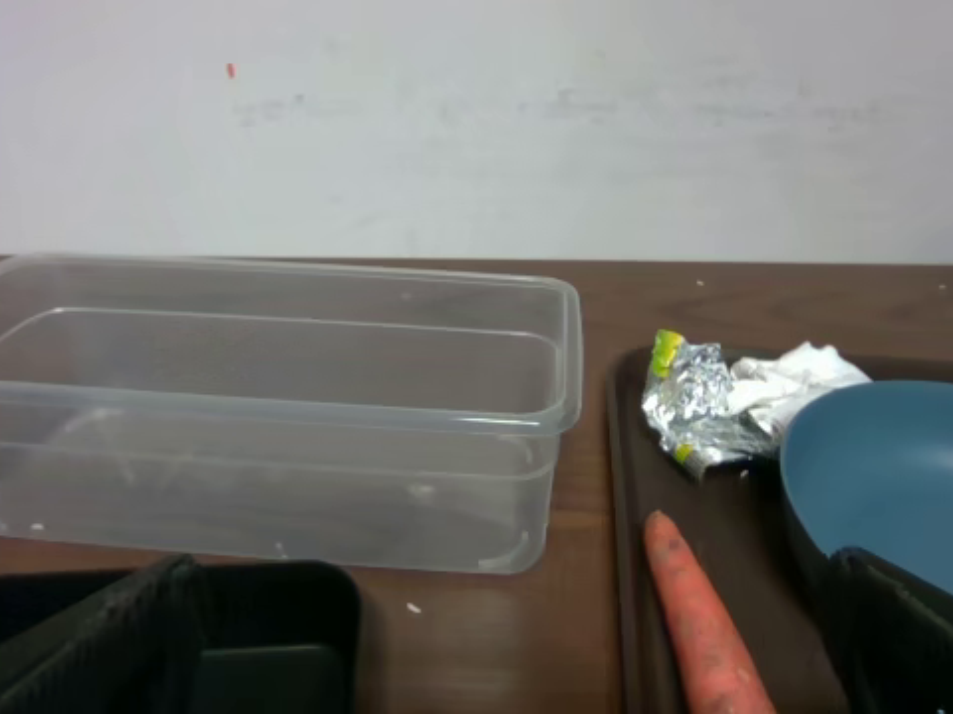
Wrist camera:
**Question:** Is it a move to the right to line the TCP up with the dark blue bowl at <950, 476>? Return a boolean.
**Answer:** true

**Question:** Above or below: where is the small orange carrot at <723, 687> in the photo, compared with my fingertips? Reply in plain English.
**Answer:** In the photo, the small orange carrot at <723, 687> is below the fingertips.

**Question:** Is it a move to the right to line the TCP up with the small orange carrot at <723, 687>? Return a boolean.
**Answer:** true

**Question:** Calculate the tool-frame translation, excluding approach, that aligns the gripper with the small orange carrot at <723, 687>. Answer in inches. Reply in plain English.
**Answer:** In the gripper's own frame, pointing the fingers straight at the small orange carrot at <723, 687> calls for a shift of 3.0in to the right and 5.3in down.

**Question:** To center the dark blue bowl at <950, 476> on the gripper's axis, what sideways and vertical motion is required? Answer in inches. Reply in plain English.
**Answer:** To center the dark blue bowl at <950, 476> on the tool axis, the gripper moves 9.4in to the right and 5.6in down.

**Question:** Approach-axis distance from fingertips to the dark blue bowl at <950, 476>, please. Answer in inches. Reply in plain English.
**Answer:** Depth-wise, along the approach, the dark blue bowl at <950, 476> lies in front of the fingers by 8.5in.

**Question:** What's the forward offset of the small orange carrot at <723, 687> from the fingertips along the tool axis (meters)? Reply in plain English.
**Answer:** The forward distance from the fingertips along the gripper's axis to the small orange carrot at <723, 687> is 0.083m.

